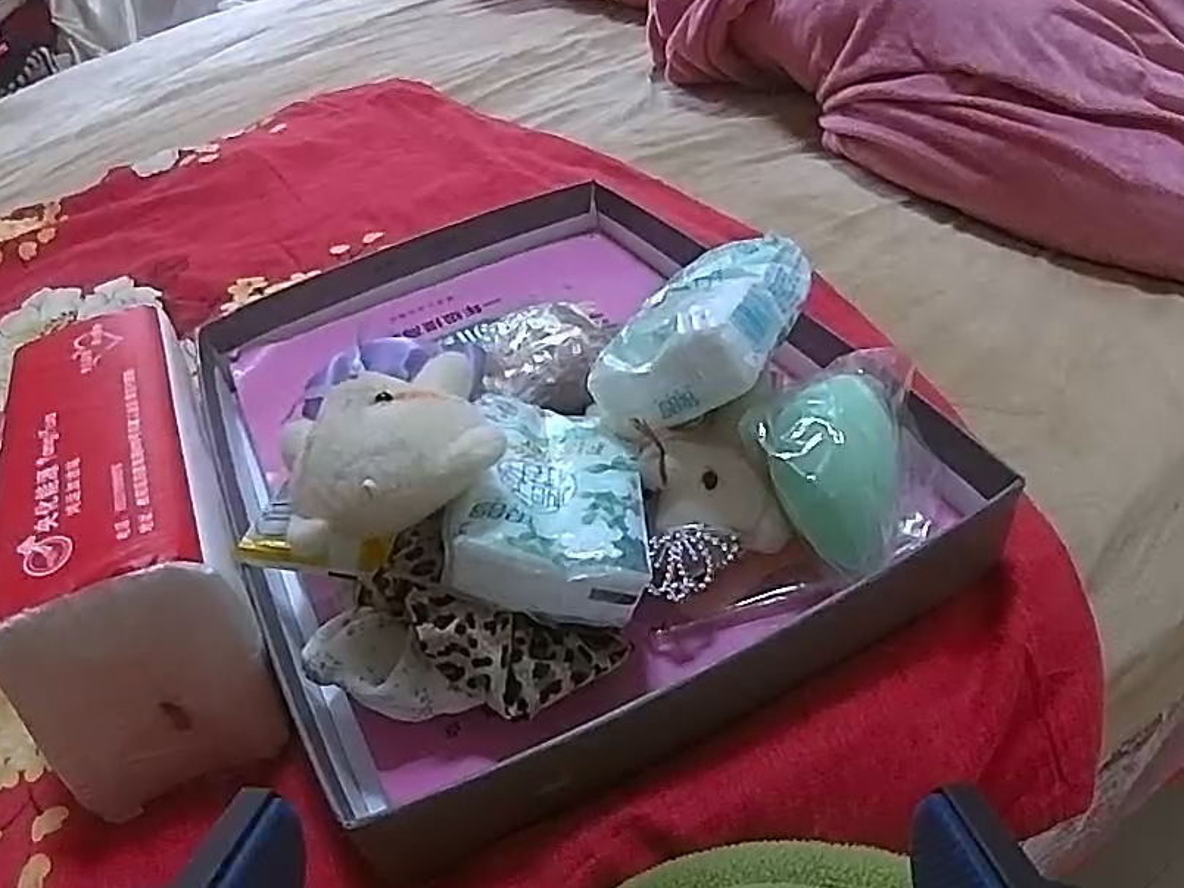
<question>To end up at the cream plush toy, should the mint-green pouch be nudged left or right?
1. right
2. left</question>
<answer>2</answer>
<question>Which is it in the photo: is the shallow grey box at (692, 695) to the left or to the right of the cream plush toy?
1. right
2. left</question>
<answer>1</answer>
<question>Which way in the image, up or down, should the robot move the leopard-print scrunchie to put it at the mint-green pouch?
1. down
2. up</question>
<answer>2</answer>
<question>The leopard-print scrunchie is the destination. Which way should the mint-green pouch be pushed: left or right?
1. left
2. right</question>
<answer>1</answer>
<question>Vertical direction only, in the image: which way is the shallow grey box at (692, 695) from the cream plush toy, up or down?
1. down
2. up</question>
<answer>1</answer>
